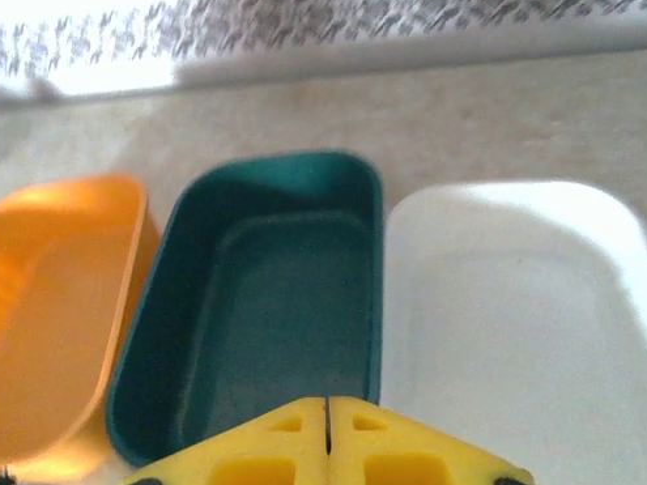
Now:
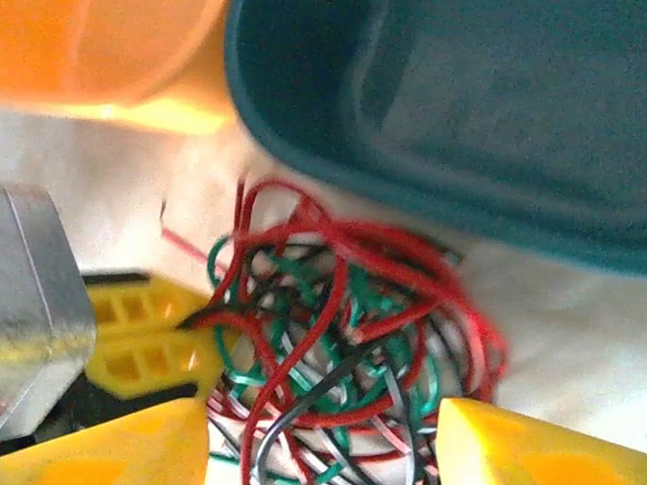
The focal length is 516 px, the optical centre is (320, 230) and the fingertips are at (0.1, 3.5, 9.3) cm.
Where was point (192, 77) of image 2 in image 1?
[85, 435]
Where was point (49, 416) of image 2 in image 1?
out of view
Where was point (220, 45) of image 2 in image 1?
[101, 416]
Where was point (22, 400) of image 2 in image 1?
out of view
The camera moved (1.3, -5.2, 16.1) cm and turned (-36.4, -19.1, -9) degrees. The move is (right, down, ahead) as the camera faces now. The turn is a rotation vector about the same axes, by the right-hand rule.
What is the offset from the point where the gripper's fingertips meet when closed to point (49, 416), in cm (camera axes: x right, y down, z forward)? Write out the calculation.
Same point in image 1: out of view, so can't triangulate
Depth by eye ≈ 14.1 cm
Right of the camera = (x − centre x) × depth / focal length = (49 − 320) × 14.1 / 516 = -7.4 cm
Down from the camera = (y − centre y) × depth / focal length = (416 − 230) × 14.1 / 516 = 5.1 cm
Offset = (right, down, depth) − fingertips = (-7.4, 5.1, 14.1) − (0.1, 3.5, 9.3) = (-7.5, 1.6, 4.8) cm
Between the fingers? no
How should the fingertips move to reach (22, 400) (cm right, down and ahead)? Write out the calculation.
Same point in image 1: out of view, so can't triangulate
Depth by eye ≈ 10.0 cm
Right of the camera = (x − centre x) × depth / focal length = (22 − 320) × 10.0 / 516 = -5.8 cm
Down from the camera = (y − centre y) × depth / focal length = (400 − 230) × 10.0 / 516 = 3.3 cm
Offset = (right, down, depth) − fingertips = (-5.8, 3.3, 10.0) − (0.1, 3.5, 9.3) = (-5.9, -0.2, 0.7) cm
Between the fingers? no
